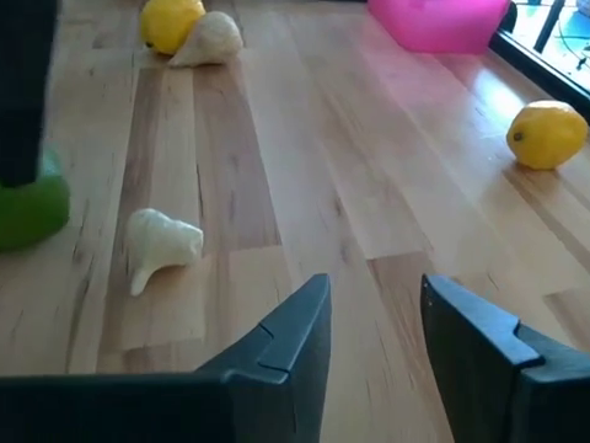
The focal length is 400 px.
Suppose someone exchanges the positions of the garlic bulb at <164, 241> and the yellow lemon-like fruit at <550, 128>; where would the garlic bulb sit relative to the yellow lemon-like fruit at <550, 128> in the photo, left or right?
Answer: Right
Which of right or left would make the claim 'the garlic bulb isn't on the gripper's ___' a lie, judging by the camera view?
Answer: Left
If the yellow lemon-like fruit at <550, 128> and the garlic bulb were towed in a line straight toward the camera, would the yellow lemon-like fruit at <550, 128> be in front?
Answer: No
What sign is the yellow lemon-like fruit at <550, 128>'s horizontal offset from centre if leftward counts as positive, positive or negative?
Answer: Negative
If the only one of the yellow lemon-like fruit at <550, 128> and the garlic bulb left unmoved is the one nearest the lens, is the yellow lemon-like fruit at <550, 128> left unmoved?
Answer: No
